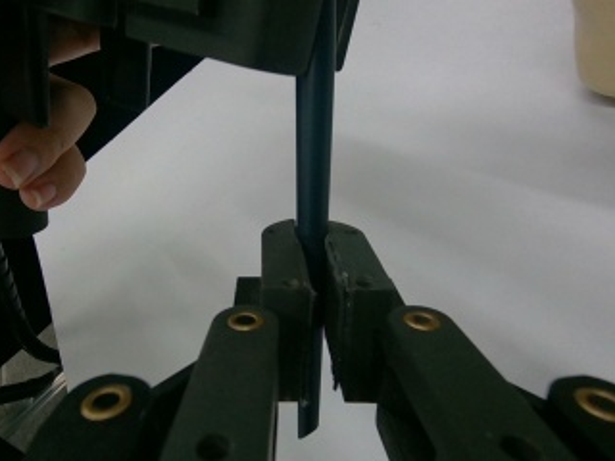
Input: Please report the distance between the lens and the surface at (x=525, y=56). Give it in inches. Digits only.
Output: 9.2
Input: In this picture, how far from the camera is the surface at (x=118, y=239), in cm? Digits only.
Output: 31.5
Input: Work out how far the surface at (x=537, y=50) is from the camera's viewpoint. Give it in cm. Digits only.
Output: 23.3
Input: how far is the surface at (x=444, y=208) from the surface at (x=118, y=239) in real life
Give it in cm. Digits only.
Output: 24.3
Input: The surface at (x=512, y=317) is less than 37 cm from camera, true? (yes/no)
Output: yes
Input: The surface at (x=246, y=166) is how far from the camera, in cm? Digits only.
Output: 29.6
